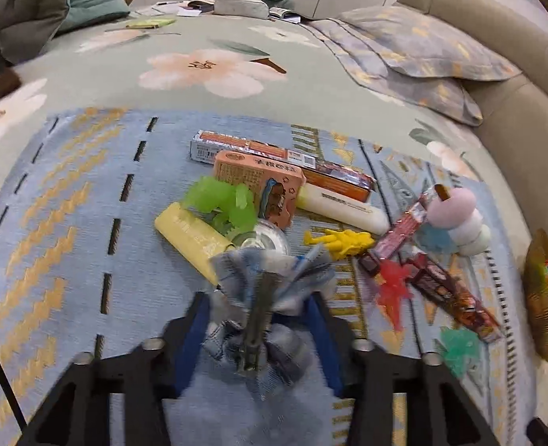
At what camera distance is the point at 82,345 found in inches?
3.70

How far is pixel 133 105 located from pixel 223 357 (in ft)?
0.833

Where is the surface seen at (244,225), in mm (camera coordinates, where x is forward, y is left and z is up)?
(148, 18, -1)

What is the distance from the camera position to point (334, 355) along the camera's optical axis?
0.074 m

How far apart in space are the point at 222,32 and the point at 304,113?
384mm

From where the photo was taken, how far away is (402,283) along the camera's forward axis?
0.157m

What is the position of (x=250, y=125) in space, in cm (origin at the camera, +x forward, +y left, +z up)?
(22.9, 2.2, 9.6)

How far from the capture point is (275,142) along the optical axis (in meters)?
0.224

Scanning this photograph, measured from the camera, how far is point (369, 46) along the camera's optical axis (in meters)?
0.509

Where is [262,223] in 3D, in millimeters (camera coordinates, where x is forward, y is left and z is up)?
(157, 7, 0)

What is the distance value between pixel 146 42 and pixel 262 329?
0.527 metres

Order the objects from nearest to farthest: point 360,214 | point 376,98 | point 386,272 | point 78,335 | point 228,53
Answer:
point 78,335
point 386,272
point 360,214
point 228,53
point 376,98

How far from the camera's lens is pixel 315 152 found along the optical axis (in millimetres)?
232

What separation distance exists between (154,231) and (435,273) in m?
0.228

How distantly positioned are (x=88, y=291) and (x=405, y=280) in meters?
0.237

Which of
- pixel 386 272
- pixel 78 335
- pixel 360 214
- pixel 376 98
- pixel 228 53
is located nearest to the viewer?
pixel 78 335

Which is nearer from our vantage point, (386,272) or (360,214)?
(386,272)

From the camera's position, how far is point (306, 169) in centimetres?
19.0

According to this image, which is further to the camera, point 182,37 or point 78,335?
point 182,37

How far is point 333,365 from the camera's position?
2.88 inches

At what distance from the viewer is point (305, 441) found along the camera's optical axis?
9.9 centimetres

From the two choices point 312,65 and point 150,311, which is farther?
point 312,65

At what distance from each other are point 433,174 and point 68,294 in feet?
1.385
